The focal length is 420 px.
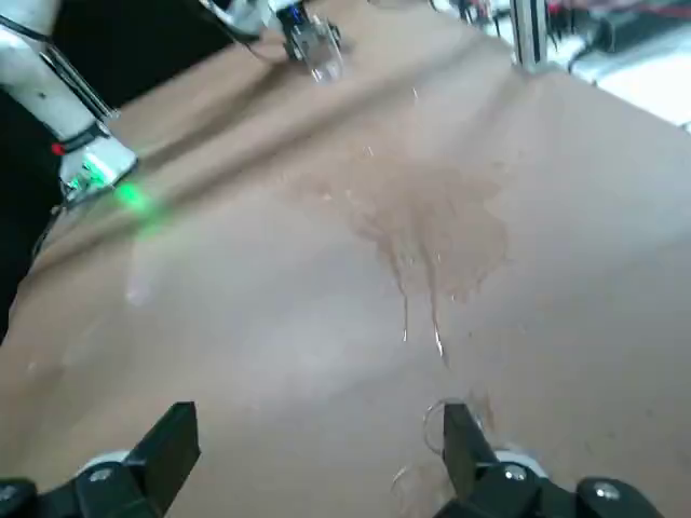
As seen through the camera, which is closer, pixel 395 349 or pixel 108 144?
pixel 395 349

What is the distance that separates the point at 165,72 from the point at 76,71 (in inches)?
12.67

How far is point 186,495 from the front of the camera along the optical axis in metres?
0.45

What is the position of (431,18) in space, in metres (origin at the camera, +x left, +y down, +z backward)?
(-0.215, -0.617, -1.058)

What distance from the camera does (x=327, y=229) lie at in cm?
65.6

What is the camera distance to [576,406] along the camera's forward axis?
35.9 centimetres

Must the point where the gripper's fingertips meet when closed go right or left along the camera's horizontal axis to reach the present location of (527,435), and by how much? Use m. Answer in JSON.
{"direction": "right", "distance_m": 0.164}

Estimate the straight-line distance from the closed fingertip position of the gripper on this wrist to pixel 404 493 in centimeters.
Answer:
26.6

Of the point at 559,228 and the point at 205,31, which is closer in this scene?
the point at 559,228

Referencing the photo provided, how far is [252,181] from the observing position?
856mm

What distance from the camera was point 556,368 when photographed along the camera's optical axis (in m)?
0.39

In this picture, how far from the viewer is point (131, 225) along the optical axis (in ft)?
3.09

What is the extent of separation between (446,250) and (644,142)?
11.15 inches

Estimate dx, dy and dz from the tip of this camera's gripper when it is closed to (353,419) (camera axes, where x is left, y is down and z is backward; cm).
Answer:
(-1.5, 10.9, -27.6)

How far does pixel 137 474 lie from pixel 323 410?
364mm

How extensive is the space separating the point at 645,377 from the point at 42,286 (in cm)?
108.5

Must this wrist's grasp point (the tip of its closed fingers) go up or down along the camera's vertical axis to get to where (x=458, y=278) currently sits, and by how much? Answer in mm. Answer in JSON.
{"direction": "up", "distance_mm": 33}

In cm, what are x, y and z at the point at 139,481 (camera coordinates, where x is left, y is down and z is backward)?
(5.2, 5.6, -10.4)

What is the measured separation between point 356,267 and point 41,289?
76.0 centimetres

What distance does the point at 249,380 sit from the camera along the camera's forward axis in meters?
0.52

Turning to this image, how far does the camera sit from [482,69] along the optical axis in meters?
0.80

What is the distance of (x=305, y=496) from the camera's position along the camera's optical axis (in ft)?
1.31

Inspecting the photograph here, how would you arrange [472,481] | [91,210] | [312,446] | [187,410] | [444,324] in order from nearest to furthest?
1. [472,481]
2. [187,410]
3. [312,446]
4. [444,324]
5. [91,210]

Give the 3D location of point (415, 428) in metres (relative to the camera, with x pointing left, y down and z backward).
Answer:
(-0.065, 0.162, -0.400)

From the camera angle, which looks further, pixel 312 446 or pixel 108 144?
pixel 108 144

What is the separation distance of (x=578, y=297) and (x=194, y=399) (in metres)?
0.47

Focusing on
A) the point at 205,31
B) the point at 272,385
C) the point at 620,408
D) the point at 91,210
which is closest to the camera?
the point at 620,408
